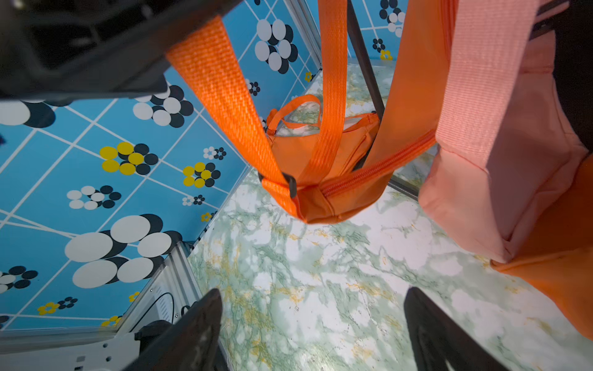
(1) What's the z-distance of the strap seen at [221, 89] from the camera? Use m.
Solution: 0.086
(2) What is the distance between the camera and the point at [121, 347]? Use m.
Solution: 0.338
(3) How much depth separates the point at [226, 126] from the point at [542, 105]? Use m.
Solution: 0.172
